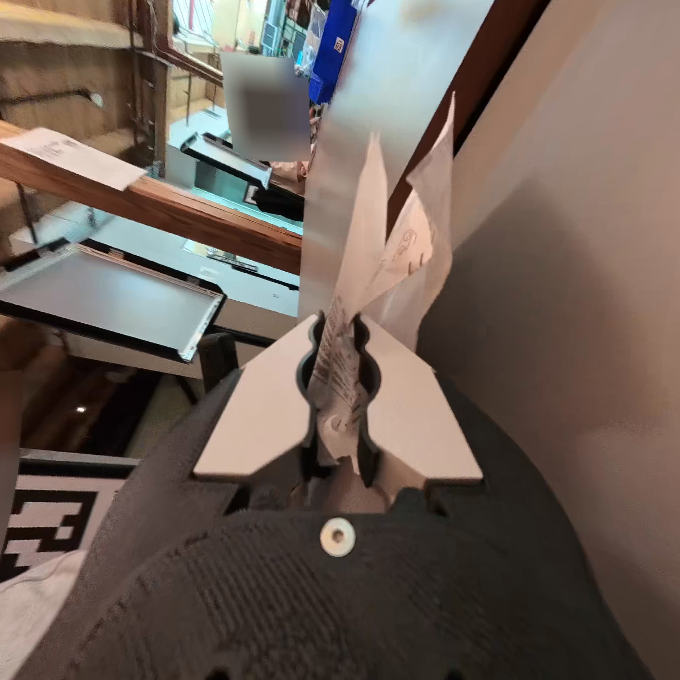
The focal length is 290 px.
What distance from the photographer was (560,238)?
0.495 feet

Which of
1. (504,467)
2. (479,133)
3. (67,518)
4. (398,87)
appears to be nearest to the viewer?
(504,467)

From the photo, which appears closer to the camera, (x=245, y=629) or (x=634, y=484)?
(x=245, y=629)

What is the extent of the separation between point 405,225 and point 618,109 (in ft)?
0.365

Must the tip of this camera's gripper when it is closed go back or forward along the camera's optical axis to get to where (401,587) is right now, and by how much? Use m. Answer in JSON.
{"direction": "back", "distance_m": 0.108}

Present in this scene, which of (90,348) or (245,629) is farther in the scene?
(90,348)

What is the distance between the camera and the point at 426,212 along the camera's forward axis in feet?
0.416

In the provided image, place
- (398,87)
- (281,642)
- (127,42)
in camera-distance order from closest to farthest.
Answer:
1. (281,642)
2. (398,87)
3. (127,42)

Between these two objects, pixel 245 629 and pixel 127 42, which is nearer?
pixel 245 629

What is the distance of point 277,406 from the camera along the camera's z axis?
8.1cm

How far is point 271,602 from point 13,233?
4.861 meters

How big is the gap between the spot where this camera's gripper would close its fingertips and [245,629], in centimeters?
12.6

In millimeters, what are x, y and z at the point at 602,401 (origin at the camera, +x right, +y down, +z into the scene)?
(108, 25, 118)

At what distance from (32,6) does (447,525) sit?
5213 millimetres

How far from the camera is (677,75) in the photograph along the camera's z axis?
0.395ft

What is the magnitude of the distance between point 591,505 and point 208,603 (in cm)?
14.0

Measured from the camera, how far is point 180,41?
485.5cm

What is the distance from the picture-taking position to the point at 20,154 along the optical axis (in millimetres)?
1199

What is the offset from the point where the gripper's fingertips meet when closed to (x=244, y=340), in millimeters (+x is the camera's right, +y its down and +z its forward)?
(-209, 16, 474)

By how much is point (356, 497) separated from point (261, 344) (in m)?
0.439

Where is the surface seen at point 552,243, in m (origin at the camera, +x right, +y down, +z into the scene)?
(0.115, -0.052, 0.155)

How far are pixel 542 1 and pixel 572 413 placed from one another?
1.017ft

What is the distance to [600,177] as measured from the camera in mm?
140

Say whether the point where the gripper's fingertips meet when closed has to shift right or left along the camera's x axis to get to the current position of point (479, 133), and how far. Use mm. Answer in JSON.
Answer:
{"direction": "right", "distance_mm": 116}

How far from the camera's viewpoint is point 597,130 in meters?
0.147

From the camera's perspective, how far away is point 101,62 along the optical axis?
12.477 feet

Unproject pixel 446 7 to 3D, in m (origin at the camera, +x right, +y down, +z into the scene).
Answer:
(0.111, -0.347, 0.298)
